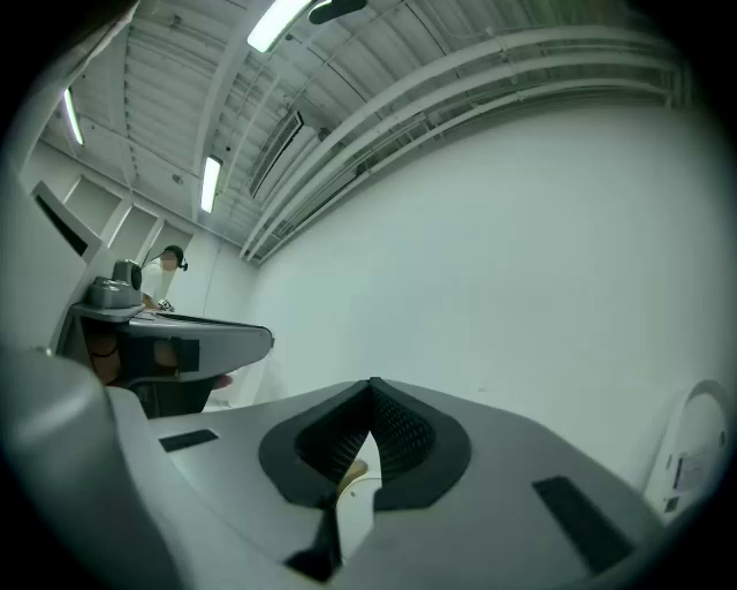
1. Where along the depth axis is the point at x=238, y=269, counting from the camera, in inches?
about 109.2 in
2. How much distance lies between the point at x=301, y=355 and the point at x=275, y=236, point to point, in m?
about 2.006 m
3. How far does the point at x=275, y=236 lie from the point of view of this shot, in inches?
about 92.1 in
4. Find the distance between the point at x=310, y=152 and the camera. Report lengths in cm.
about 128.0 cm
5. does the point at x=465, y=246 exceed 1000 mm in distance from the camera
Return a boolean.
false
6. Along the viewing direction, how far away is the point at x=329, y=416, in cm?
about 6.8 cm
